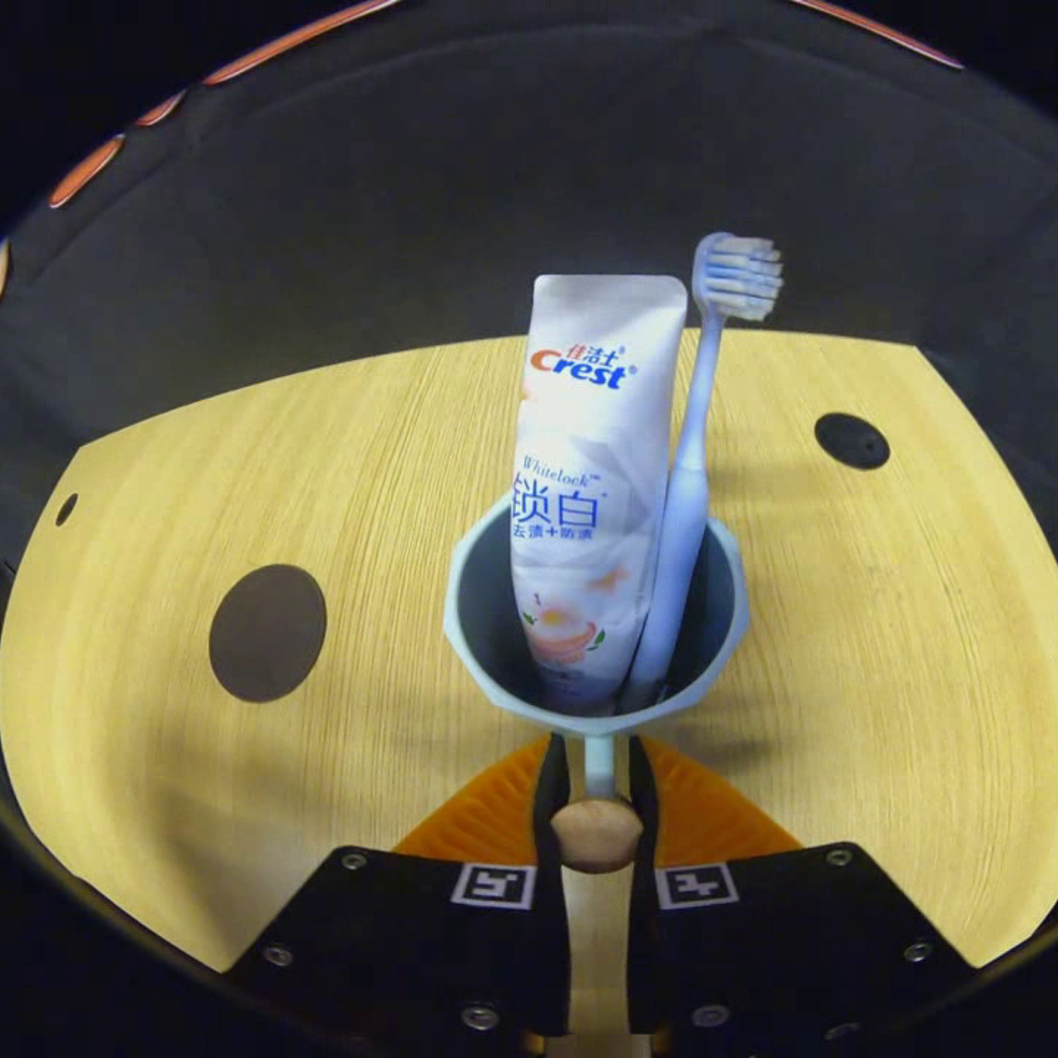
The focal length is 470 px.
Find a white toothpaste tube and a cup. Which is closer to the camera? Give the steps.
White toothpaste tube: at (607, 318), depth ≈ 8.7 cm
Cup: at (484, 626), depth ≈ 12.6 cm
Compare the depths: 8.7 < 12.6
Closer: white toothpaste tube
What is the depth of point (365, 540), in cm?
24.7
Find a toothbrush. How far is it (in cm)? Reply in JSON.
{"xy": [738, 262], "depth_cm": 7.4}
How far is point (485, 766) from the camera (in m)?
0.179
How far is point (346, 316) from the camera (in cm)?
29.4
